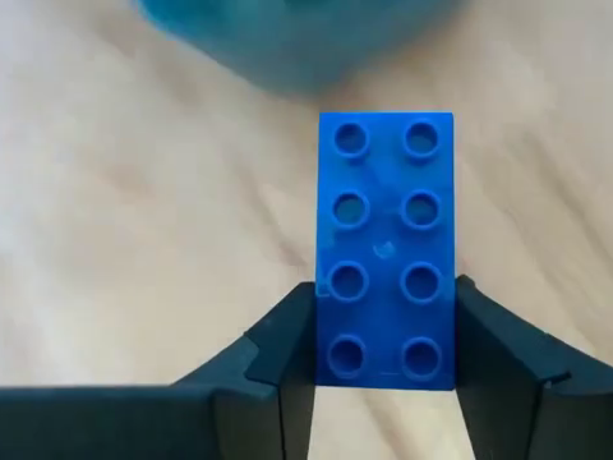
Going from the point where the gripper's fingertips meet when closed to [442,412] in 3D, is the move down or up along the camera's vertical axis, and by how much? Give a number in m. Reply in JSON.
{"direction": "down", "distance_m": 0.054}

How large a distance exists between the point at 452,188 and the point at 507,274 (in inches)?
3.59

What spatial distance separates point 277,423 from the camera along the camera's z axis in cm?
6.0

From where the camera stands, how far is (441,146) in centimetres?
9.2

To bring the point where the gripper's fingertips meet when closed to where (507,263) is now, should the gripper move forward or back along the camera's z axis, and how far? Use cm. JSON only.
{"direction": "forward", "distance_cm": 5.4}

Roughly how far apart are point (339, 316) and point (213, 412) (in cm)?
5.3

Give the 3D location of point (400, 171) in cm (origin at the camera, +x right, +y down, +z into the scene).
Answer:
(2.1, -1.3, 9.3)

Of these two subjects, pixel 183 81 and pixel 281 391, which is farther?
pixel 183 81

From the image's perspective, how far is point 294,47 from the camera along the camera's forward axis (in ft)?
0.646

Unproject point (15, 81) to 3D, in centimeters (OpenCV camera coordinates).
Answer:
(-15.8, -8.1, 24.0)

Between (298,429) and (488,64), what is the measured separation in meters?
0.168

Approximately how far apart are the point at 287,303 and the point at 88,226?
0.167 metres

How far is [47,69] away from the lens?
0.235m

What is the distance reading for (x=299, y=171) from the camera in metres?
0.192

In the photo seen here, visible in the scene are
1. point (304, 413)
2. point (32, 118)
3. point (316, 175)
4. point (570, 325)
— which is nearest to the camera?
point (304, 413)

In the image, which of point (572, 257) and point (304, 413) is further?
point (572, 257)

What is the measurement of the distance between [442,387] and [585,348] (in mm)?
106

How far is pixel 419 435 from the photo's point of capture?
0.537 ft

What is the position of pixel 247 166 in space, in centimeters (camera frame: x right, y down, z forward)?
(-2.8, -3.0, 19.9)

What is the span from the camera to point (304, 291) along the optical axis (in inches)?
3.81

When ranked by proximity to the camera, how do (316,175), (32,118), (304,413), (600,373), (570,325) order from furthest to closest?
(32,118) > (316,175) > (570,325) > (304,413) > (600,373)

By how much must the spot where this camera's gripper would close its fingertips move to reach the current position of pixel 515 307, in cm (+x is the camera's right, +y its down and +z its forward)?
(6.5, 1.1, 5.2)

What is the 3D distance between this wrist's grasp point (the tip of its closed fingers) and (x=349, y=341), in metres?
0.022

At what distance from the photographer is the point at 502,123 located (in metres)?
0.170

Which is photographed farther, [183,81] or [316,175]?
[183,81]

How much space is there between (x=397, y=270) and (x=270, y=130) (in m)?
0.127

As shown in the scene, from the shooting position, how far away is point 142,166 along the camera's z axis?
21.4cm
